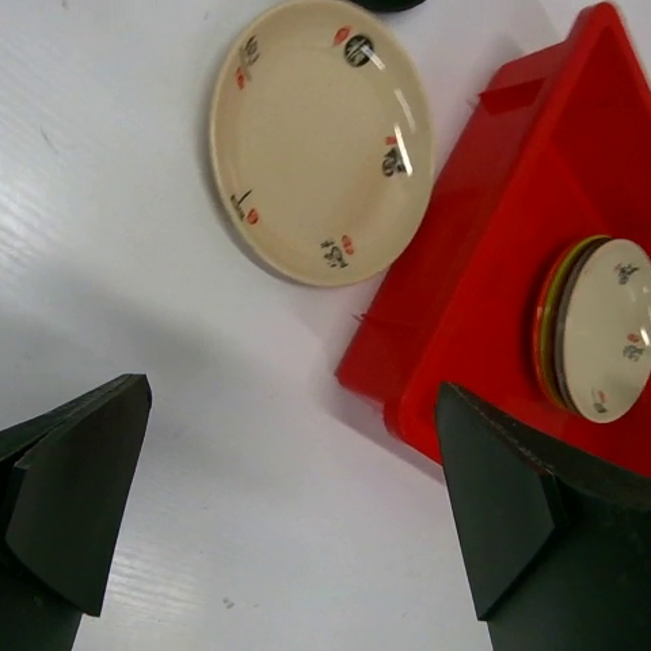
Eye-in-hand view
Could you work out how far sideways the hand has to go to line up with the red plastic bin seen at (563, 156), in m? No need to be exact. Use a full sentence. The sideways correction needed to align the end effector with the red plastic bin seen at (563, 156) is 0.21 m right.
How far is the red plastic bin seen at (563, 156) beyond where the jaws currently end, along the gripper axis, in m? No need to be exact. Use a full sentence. For the fingertips to be even with the red plastic bin seen at (563, 156), the arm must advance 0.30 m.
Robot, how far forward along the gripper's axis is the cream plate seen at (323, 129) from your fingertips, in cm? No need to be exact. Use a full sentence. The approach depth from the fingertips to the cream plate seen at (323, 129) is about 19 cm.
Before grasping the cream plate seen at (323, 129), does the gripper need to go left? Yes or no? No.
